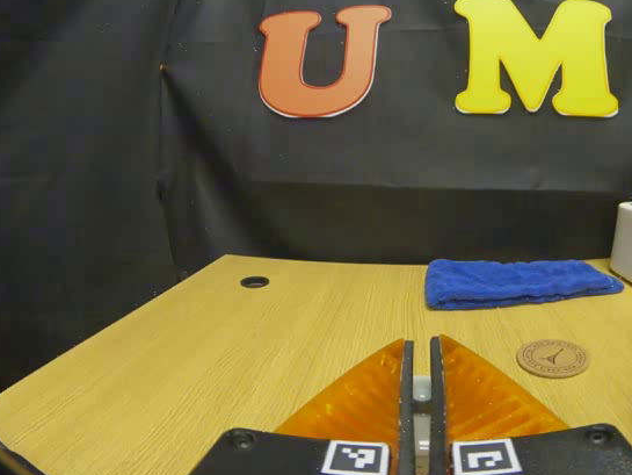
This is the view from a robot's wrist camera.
- can see the folded blue towel: True.
- the surface at <219, 103> camera distance: 83.3 cm.
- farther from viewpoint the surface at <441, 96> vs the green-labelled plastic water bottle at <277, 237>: Green-labelled plastic water bottle not visible.
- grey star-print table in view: False.
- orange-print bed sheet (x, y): No orange-print bed sheet in this image.
